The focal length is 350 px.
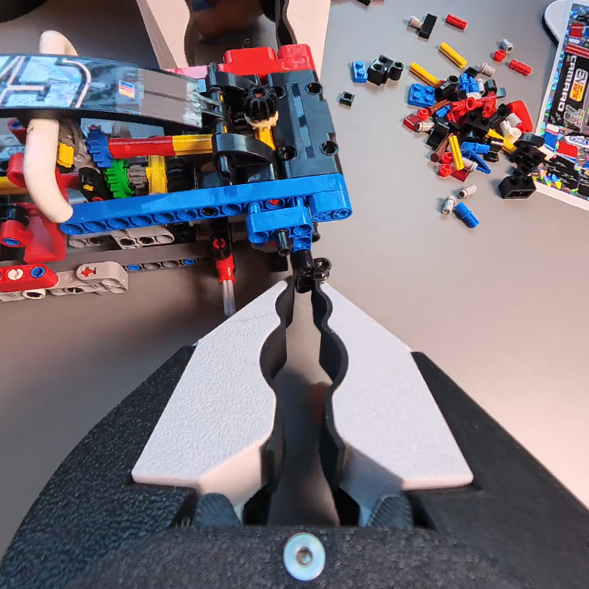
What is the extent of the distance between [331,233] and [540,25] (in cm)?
26.0

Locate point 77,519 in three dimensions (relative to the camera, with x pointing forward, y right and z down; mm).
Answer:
(57, -36, 37)

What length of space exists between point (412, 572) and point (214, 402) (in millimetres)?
50

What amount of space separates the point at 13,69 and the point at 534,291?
23.2cm

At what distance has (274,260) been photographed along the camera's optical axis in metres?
0.170

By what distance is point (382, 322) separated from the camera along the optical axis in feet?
0.542

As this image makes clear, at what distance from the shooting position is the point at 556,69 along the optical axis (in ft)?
0.812

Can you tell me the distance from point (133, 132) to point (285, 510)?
0.157 meters

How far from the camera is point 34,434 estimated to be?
0.136m

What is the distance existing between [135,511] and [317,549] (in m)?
0.031

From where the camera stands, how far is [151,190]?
141mm

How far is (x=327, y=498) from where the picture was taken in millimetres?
133

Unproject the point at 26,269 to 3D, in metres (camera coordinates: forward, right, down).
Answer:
(0.143, -0.106, -0.009)

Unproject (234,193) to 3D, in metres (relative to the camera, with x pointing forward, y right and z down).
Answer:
(0.127, -0.021, -0.036)

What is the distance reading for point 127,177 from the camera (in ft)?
0.476

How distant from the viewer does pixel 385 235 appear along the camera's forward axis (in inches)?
7.33

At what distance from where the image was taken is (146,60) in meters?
0.227
